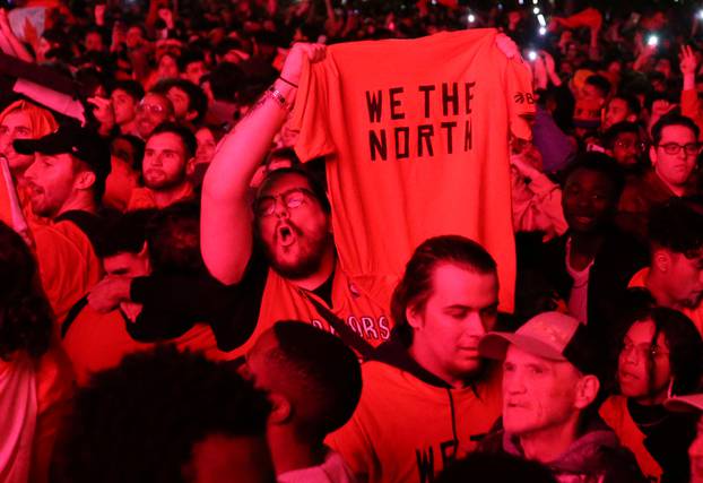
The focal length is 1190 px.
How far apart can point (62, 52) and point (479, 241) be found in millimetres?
8200

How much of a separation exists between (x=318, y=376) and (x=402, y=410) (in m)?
0.95

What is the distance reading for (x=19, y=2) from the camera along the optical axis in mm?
14867

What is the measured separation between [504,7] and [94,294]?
54.7 ft

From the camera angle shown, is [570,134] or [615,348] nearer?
[615,348]

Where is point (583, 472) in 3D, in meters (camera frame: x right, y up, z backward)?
(0.62, -0.62, -3.18)

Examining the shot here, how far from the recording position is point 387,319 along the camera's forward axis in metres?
4.31

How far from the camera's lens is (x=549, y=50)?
1633 cm

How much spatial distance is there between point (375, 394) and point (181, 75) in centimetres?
761

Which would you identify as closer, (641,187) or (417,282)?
(417,282)

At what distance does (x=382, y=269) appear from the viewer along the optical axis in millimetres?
4703

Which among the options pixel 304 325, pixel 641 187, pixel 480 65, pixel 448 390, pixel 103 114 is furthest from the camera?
pixel 103 114

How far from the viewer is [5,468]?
3.19m

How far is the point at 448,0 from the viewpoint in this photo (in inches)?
653

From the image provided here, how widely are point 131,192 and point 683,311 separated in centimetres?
316

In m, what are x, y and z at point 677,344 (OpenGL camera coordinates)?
(1.11, -0.35, -4.03)

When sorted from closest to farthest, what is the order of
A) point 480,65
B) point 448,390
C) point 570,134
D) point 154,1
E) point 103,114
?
1. point 448,390
2. point 480,65
3. point 103,114
4. point 570,134
5. point 154,1

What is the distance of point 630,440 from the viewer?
392 cm

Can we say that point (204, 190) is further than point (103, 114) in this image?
No

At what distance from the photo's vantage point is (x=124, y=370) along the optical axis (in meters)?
1.97

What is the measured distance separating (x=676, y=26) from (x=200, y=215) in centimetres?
1615

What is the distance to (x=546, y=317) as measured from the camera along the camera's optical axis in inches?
142

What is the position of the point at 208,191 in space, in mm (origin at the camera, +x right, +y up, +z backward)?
(-489, 170, -4062)
